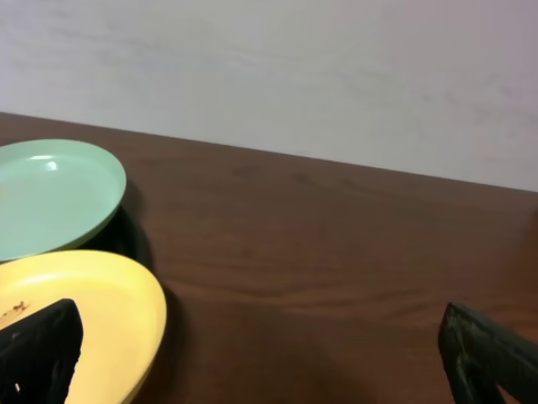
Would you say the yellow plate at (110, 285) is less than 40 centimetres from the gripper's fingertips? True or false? True
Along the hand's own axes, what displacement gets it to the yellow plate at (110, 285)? 10.4 centimetres to the left, 9.0 centimetres down, 13.6 centimetres forward
